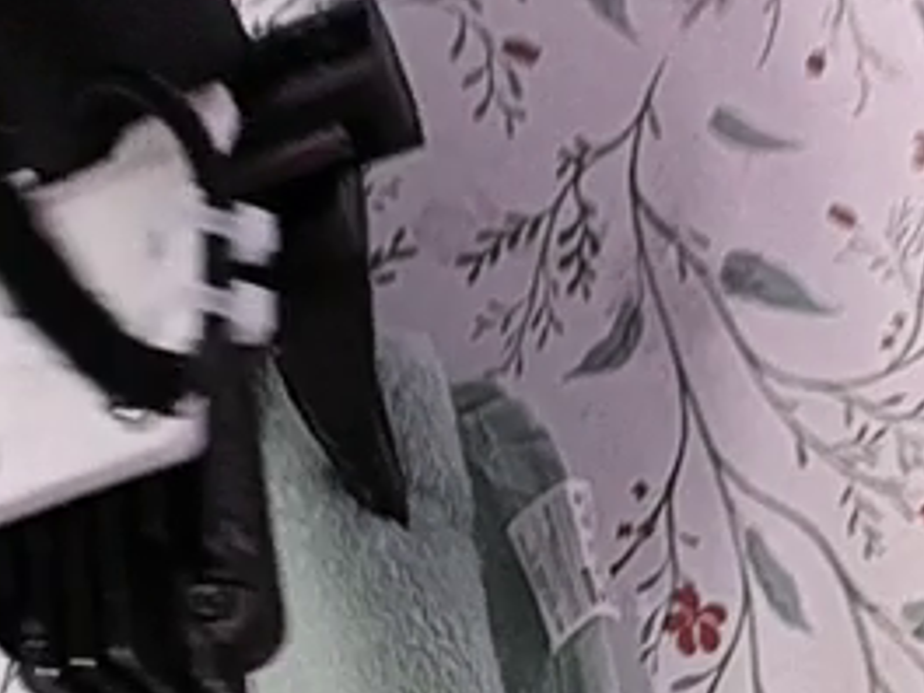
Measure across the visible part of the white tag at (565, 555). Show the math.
Actual size ≈ 3.1 cm
Edges: (542, 494), (590, 622)
Apparent size = √((590 − 542)² + (622 − 494)²) = 137 px
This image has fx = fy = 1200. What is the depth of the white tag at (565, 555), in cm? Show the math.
Distance from the camera = focal length × actual size / apparent size = 1200 × 3.1 / 137 = 27.2 cm
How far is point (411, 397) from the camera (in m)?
0.252
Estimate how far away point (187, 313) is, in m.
0.149
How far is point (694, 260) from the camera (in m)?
0.293
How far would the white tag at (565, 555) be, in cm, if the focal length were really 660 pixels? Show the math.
Distance from the camera = focal length × actual size / apparent size = 660 × 3.1 / 137 = 14.9 cm
